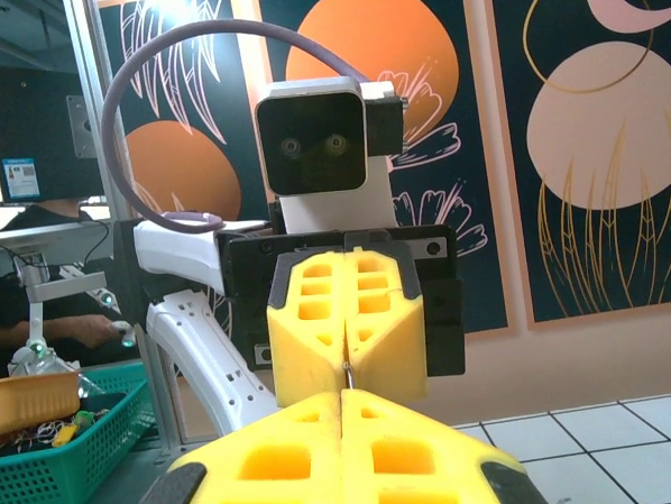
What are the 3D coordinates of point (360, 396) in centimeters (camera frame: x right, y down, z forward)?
(0.5, 2.8, 8.5)

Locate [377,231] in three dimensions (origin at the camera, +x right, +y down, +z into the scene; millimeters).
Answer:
(18, -8, 186)

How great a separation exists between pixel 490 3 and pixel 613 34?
18.9 centimetres

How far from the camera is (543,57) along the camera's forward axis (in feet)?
2.204

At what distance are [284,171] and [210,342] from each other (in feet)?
1.063

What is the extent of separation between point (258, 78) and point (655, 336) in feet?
2.468

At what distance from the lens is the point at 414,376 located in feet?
0.438

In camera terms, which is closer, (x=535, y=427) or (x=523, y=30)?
(x=535, y=427)

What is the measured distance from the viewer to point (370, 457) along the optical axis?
0.216 ft

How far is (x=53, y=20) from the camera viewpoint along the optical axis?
12.270 ft

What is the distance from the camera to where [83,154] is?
0.822 metres

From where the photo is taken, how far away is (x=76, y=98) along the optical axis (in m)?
0.805

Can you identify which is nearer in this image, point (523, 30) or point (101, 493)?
point (101, 493)

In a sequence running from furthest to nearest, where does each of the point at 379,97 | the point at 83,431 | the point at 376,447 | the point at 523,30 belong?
1. the point at 523,30
2. the point at 83,431
3. the point at 379,97
4. the point at 376,447

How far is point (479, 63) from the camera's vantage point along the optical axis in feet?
2.217

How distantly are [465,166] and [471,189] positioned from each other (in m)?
0.037

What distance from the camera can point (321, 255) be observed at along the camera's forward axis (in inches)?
6.65

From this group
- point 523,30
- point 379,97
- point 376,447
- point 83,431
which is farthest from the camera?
point 523,30

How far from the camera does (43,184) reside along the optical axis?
0.777 meters

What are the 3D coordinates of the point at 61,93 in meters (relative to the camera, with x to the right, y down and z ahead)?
(-0.494, -0.285, 0.785)

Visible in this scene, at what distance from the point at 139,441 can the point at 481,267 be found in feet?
2.159

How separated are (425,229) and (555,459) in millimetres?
483

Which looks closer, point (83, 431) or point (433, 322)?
point (433, 322)
